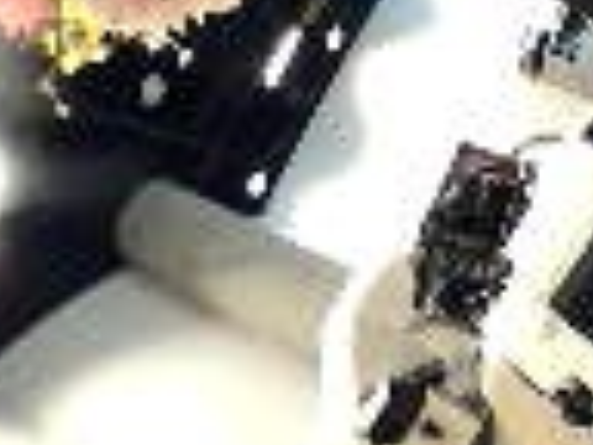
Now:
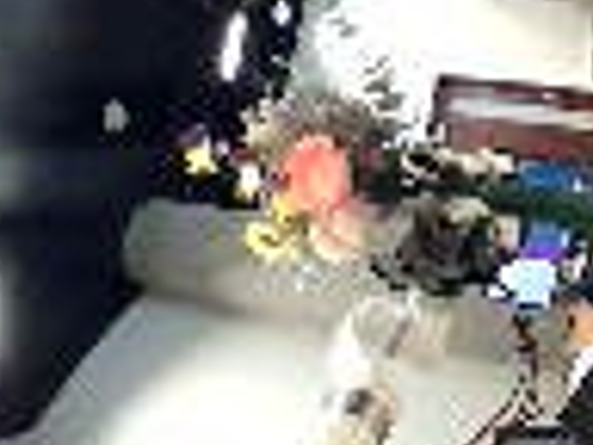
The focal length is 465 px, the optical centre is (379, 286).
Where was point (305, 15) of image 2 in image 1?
[356, 45]
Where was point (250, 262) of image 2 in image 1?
[241, 269]
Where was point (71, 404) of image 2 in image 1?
[26, 355]
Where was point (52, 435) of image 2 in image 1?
[1, 380]
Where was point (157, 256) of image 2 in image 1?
[152, 236]
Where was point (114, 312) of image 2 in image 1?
[93, 277]
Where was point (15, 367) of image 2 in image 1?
out of view
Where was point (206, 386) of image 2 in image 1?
[166, 377]
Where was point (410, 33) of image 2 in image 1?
[450, 93]
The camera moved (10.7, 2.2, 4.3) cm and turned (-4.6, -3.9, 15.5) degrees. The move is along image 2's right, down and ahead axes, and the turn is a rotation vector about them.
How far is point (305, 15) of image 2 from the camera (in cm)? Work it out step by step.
In image 1: (356, 45)
Lens distortion: too large to triangulate
Estimated depth ≈ 452.3 cm
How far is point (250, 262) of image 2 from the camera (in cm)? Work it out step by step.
In image 1: (241, 269)
Lens distortion: small
With the camera's turn undone = (241, 269) rotated by (4.6, 3.9, -15.5) degrees = (270, 265)
Shift in x = 270 - 250 = 20 px
Pixels from centre = 270 - 379 = -109 px
Depth = (focal length × move right - pixels from centre × move ahead) / shift = (465 × 10.7 - (-109) × 4.3) / 20 = (4975.5 - (-468.7)) / 20 = 5444.2 / 20 = 272.2 cm
